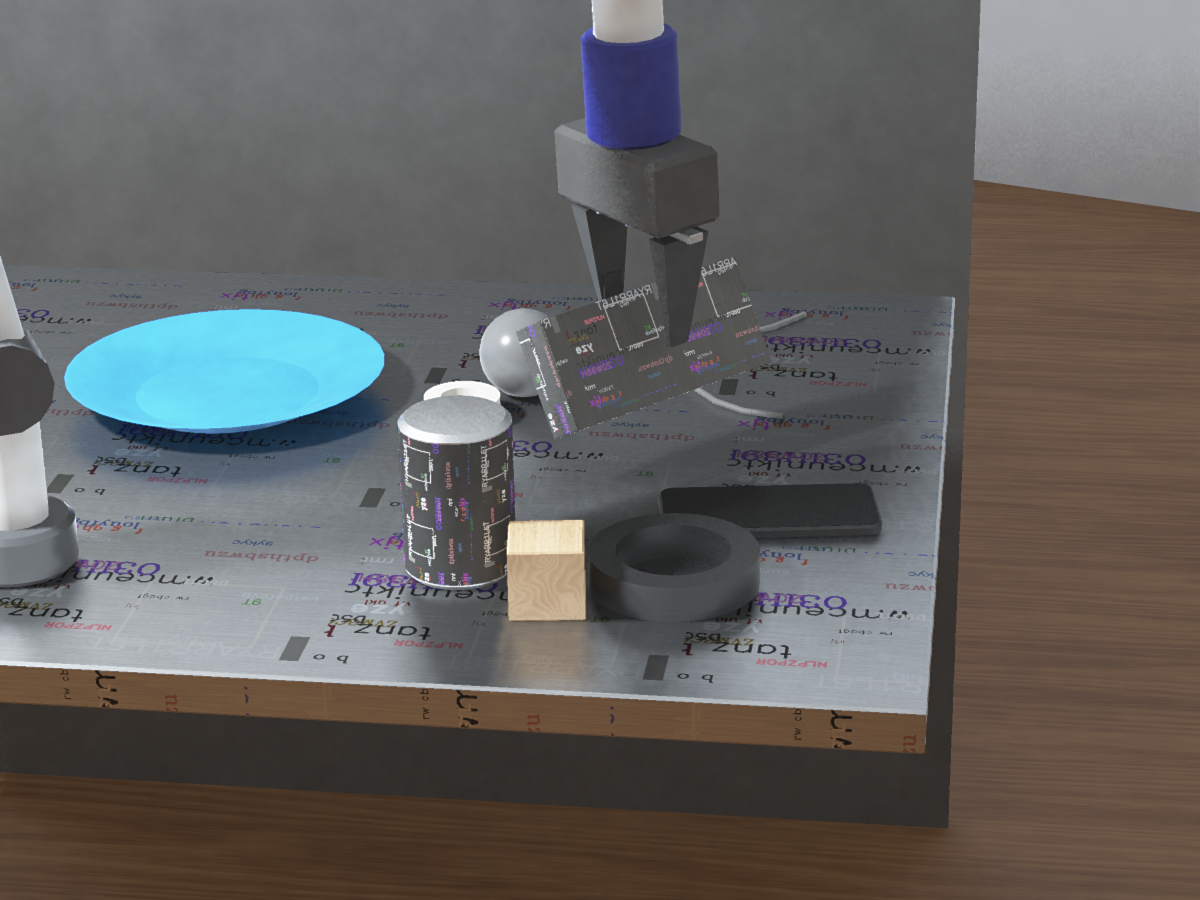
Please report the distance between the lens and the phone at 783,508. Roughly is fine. 1.9 m
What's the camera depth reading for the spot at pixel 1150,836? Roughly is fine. 2.7 m
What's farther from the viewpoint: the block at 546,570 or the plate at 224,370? the plate
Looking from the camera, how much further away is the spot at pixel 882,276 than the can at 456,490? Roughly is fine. 0.7 m
